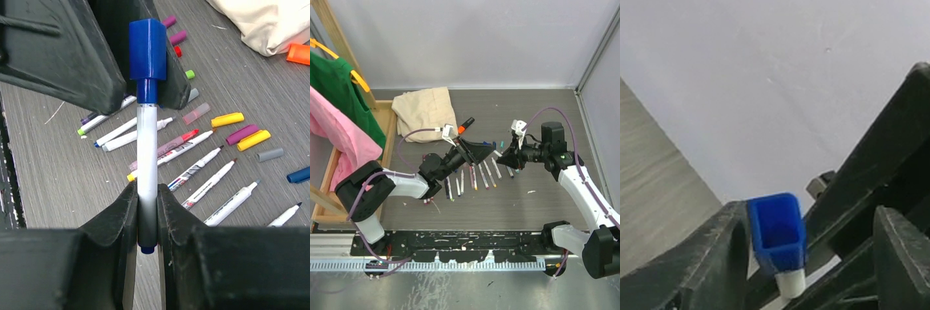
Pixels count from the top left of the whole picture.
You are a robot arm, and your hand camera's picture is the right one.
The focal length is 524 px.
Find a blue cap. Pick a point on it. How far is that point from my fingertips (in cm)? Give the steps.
Where the fingertips would meet: at (809, 215), depth ≈ 14.9 cm
Blue cap: at (775, 234), depth ≈ 11.8 cm
Forward = object depth - fingertip depth = 11.8 - 14.9 = -3.1 cm
Right of the fingertips ≈ -0.7 cm
Down from the fingertips ≈ 0.1 cm
Distance = √(forward² + right² + down²) = √((-3.1)² + (-0.7)² + 0.1²) = 3.2 cm
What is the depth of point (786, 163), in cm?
68.6
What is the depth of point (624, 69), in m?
0.652
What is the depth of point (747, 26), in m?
0.652
